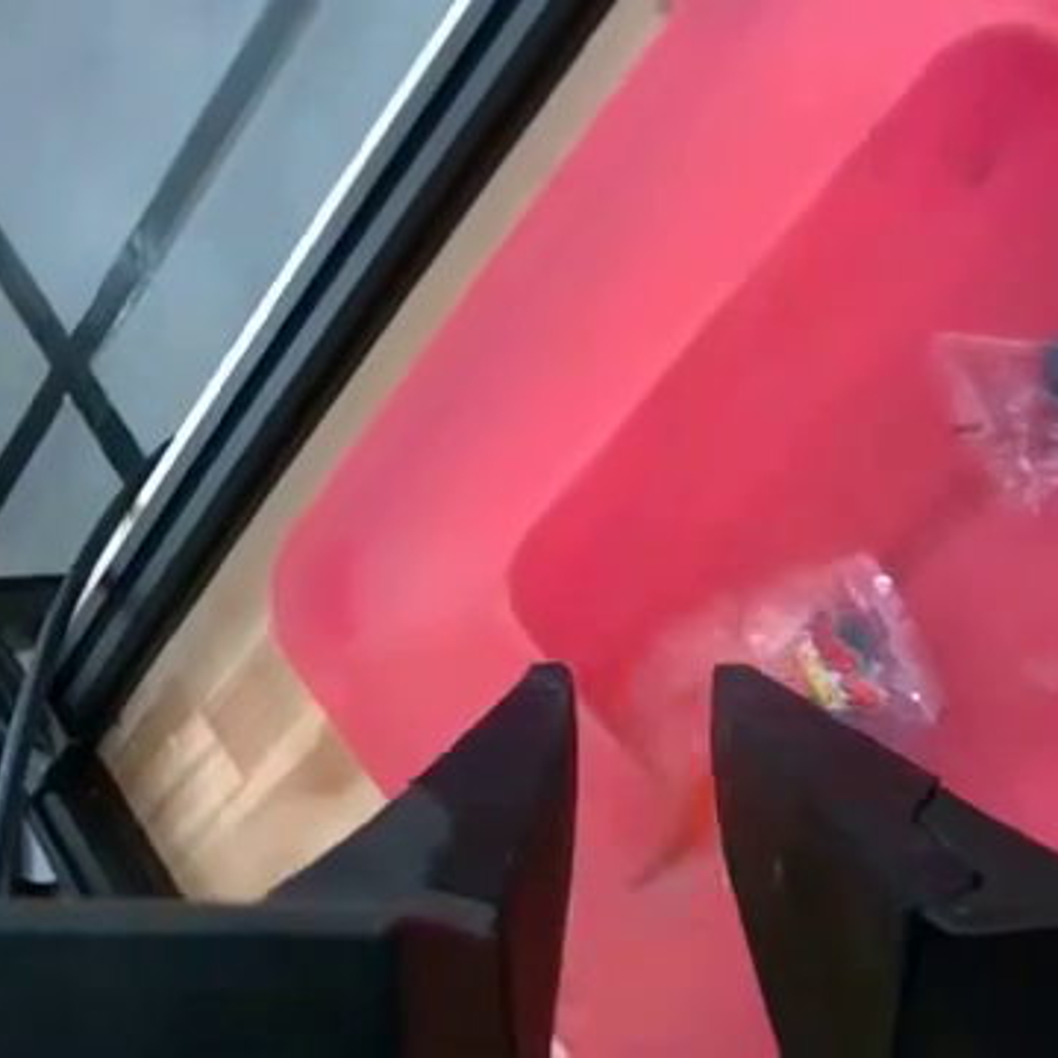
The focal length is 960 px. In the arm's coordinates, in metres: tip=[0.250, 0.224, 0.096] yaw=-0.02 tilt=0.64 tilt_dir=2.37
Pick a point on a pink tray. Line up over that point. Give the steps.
Pink tray: at (865, 174)
Spot straight below the gripper: (830, 662)
Error right in the image ~ 0.009 m
Error up in the image ~ 0.099 m
Image right, in the arm's axes = (cos(yaw), sin(yaw)) = (cos(-0.02), sin(-0.02)) = (1.000, -0.020)
Image up, in the arm's axes = (-sin(yaw), cos(yaw)) = (0.020, 1.000)
Move = error right * image right + error up * image up = 0.009 * (1.000, -0.020) + 0.099 * (0.020, 1.000) = (0.011, 0.099) m
New position = tip + move = (0.250, 0.224) + (0.011, 0.099) = (0.261, 0.323) m
Length of the move = sqrt(0.011**2 + 0.099**2) = 0.100 m
Lined up before moving (within 0.02 m)? 0.100 >= 0.02, so no
